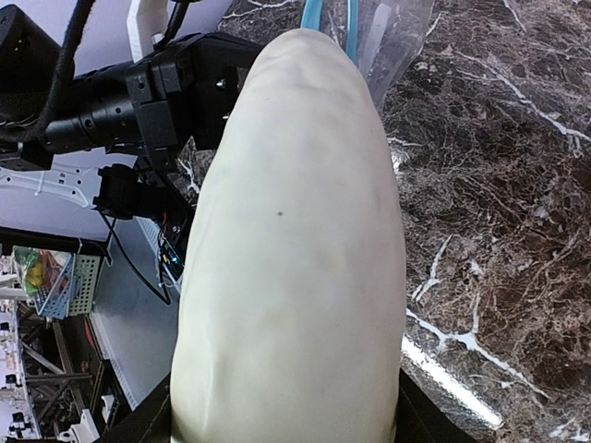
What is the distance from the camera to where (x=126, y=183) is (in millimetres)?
471

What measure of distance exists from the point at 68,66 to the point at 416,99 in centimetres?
31.7

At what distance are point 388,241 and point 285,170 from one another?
0.033 metres

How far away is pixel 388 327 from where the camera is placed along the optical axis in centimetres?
7.6

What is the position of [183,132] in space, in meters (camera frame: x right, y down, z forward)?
(-0.056, -0.048, 0.160)

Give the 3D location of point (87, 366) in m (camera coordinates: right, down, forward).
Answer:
(-2.183, 1.580, 2.738)

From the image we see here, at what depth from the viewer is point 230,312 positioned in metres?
0.071

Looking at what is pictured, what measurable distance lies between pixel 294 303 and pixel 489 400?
27.6 centimetres

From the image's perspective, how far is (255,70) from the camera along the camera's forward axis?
10.8 centimetres

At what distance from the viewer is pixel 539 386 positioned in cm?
19.1

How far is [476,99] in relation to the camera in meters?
0.264

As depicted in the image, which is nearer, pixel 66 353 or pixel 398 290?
pixel 398 290

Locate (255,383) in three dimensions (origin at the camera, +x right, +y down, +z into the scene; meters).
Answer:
(-0.007, 0.036, 0.064)

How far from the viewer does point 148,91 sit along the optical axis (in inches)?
5.32

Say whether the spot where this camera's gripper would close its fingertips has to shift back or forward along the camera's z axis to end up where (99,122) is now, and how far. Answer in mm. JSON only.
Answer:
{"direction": "forward", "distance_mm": 76}

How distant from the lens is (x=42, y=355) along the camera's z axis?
8.874 feet

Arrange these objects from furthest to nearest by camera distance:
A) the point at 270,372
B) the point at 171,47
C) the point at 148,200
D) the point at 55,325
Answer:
the point at 55,325
the point at 148,200
the point at 171,47
the point at 270,372

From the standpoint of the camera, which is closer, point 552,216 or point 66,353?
point 552,216

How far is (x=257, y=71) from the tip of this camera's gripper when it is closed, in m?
0.108

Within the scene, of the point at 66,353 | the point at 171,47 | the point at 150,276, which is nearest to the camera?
the point at 171,47

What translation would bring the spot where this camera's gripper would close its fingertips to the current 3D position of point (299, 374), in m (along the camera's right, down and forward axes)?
(0.002, -0.018, -0.029)

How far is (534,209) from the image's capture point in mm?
222

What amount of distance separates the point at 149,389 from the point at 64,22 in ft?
2.227

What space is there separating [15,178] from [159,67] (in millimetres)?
393

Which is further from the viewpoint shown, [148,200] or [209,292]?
[148,200]

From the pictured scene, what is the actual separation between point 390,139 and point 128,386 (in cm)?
72.7

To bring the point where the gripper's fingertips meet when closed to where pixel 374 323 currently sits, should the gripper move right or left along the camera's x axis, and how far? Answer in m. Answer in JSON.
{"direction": "right", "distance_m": 0.021}
